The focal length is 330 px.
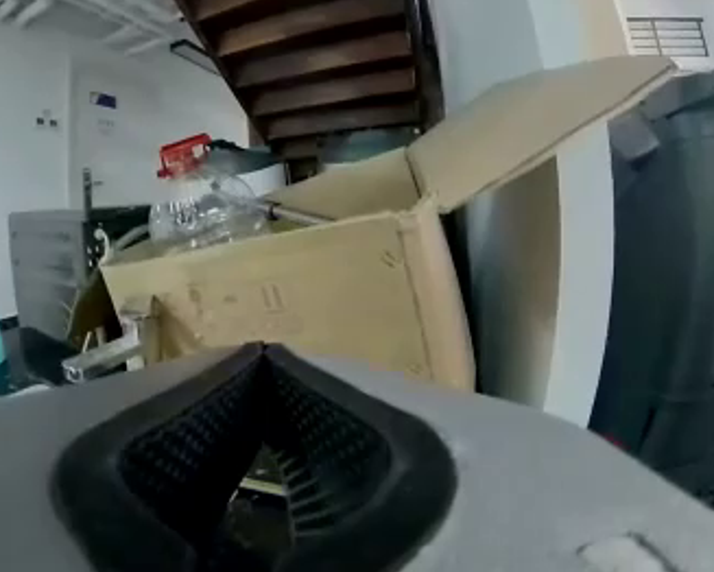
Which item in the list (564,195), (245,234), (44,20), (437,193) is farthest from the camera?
(44,20)

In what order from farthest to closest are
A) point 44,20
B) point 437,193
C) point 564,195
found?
point 44,20 > point 564,195 > point 437,193

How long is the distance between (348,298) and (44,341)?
0.70 meters

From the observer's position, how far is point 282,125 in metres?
2.18

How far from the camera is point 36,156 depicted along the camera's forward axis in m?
1.47

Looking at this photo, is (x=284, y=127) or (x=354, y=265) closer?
(x=354, y=265)

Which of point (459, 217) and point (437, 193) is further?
point (459, 217)

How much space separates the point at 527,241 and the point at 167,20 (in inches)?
107.47

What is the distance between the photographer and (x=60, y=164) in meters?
1.68

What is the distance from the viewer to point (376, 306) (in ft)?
1.09

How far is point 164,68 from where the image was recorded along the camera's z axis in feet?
8.01

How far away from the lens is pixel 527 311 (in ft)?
2.29

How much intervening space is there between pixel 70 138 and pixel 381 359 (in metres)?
2.77

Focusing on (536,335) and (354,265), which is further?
(536,335)

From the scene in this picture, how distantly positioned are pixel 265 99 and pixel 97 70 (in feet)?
5.15

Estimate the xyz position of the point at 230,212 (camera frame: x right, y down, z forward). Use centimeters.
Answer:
(-23.7, -13.3, 58.3)

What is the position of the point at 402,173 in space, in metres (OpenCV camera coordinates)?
(0.117, -0.262, 0.773)

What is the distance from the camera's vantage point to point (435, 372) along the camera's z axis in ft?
1.16

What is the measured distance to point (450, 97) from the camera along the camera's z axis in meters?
1.63

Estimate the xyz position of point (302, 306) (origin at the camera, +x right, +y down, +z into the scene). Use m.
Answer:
(-0.057, 0.023, 0.355)

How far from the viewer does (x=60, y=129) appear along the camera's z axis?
1.60 metres

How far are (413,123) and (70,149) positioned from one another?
257.9 centimetres

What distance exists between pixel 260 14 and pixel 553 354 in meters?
1.94
